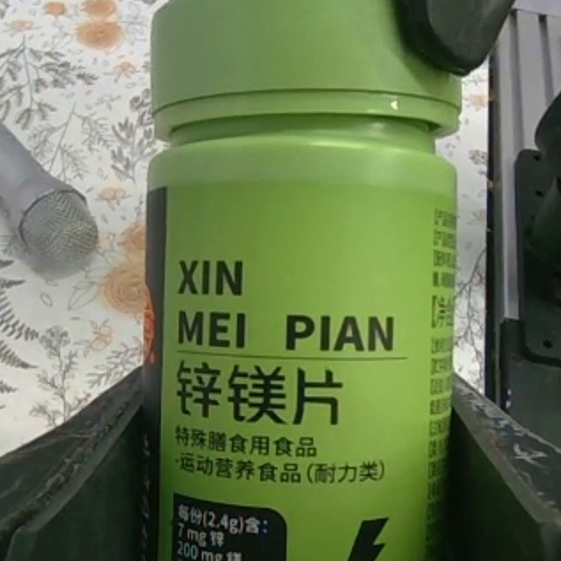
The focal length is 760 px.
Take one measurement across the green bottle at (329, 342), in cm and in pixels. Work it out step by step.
Real size ≈ 4.4 cm
Endpoints: (147, 338), (451, 346)
Size in the image = √((451 − 147)² + (346 − 338)²) = 304 px
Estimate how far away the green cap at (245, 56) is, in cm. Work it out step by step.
Real size ≈ 3.8 cm
Endpoints: (152, 57), (414, 55)
Size in the image = √((414 − 152)² + (57 − 55)²) = 262 px
Distance = focal length × real size / size in the image = 760 × 3.8 / 262 = 11.0 cm
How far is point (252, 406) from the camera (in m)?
0.10
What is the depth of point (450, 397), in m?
0.12
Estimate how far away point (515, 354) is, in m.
0.50
